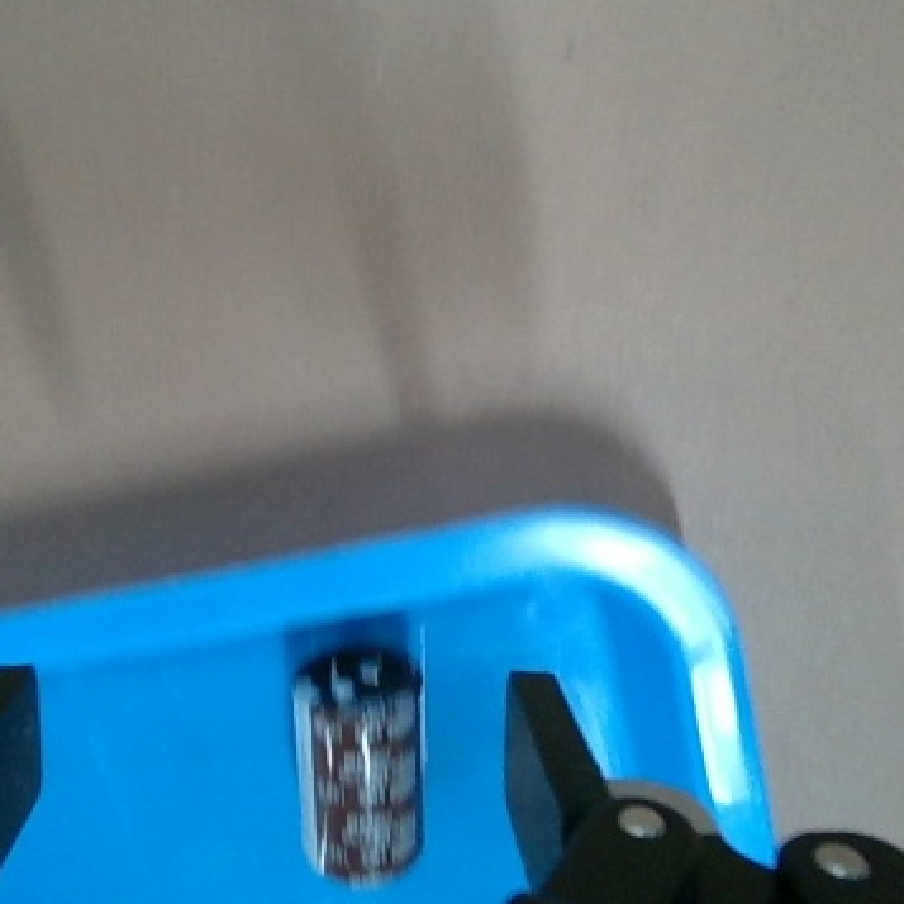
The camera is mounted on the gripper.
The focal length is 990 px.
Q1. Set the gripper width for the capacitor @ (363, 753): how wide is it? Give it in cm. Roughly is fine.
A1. The real width of the capacitor @ (363, 753) is roughly 3 cm.

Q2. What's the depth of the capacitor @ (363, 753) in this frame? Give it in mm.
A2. The capacitor @ (363, 753) appears at a camera distance of 215 mm.

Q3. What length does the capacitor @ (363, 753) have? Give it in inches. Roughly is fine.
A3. The maximum extent of the capacitor @ (363, 753) is roughly 2 in.

